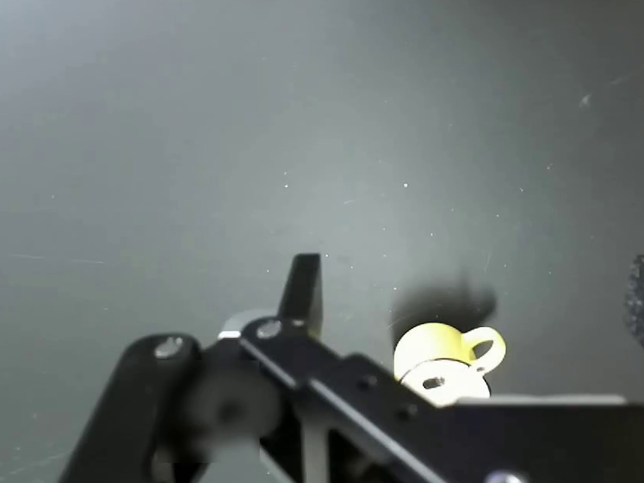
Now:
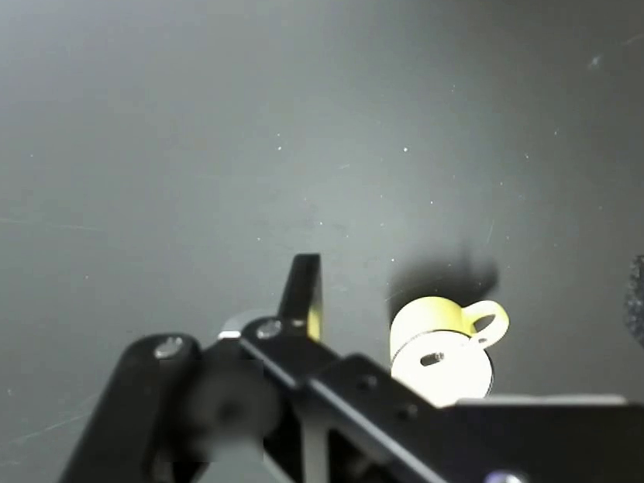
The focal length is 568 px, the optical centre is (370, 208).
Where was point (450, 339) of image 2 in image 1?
[450, 367]
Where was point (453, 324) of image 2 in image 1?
[453, 351]
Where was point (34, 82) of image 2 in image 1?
[53, 129]
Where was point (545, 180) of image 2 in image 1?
[538, 212]
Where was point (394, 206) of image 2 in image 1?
[395, 238]
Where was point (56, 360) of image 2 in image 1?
[78, 386]
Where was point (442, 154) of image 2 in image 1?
[440, 189]
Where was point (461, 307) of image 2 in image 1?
[461, 333]
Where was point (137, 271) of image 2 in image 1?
[152, 303]
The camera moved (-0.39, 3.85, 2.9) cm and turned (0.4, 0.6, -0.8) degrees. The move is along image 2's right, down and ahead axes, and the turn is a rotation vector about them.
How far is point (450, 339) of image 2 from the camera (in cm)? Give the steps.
Same point in image 1: (450, 367)
Lens distortion: small
Corrected for the turn = (450, 367) rotated by (-0.4, -0.6, 0.8) degrees = (442, 372)
Shift in y = 372 - 339 = 33 px
Pixels from centre = 372 - 208 = 164 px
Depth = (focal length * move down - pixels from centre * move ahead) / shift = (568 * 3.85 - 164 * 2.9) / 33 = (2186.8 - 475.6) / 33 = 1711.2 / 33 = 51.9 cm
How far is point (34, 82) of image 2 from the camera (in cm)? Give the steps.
Same point in image 1: (53, 129)
Lens distortion: small
Corrected for the turn = (53, 129) rotated by (-0.4, -0.6, 0.8) degrees = (47, 128)
Shift in y = 128 - 82 = 46 px
Pixels from centre = 128 - 208 = -80 px
Depth = (focal length * move down - pixels from centre * move ahead) / shift = (568 * 3.85 - (-80) * 2.9) / 46 = (2186.8 - (-232)) / 46 = 2418.8 / 46 = 52.6 cm
